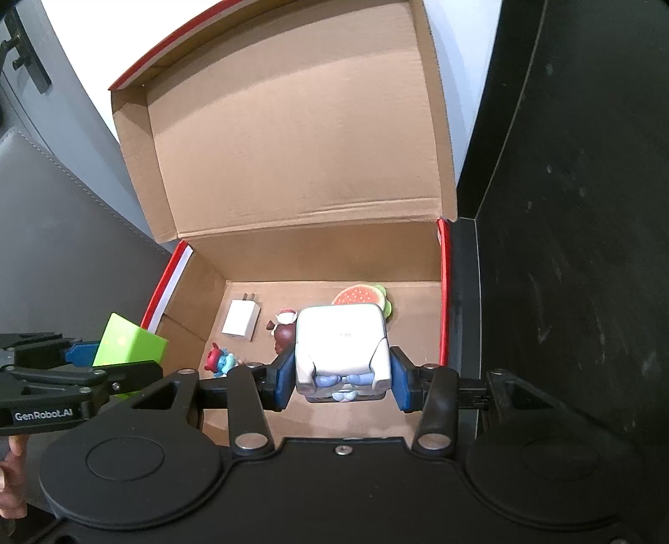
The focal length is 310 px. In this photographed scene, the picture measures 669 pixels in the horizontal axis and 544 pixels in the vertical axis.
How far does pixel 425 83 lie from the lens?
0.195 metres

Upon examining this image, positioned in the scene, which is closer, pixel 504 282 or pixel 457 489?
pixel 457 489

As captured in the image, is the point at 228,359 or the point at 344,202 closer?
the point at 344,202

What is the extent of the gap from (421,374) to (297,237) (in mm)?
233

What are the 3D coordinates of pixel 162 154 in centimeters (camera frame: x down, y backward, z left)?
(-14.4, -30.8, 21.5)

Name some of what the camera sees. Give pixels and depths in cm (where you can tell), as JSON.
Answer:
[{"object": "charger", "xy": [241, 320], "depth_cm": 37.1}, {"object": "burger toy", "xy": [356, 295]}, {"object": "open box", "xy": [422, 301], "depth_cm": 33.0}]

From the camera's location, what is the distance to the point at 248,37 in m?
0.212

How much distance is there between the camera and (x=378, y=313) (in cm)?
13.8

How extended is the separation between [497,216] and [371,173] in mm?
139

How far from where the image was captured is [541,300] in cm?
18.3

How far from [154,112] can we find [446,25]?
0.324 meters

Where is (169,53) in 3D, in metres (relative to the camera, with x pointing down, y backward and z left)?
(-0.221, -0.217, 0.173)

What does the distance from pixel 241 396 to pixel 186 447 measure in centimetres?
2.6

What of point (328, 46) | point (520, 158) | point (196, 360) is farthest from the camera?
point (196, 360)

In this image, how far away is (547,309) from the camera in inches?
6.80

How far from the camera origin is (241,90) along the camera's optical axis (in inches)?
9.52

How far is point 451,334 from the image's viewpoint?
0.303 metres

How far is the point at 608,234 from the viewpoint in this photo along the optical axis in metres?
0.114
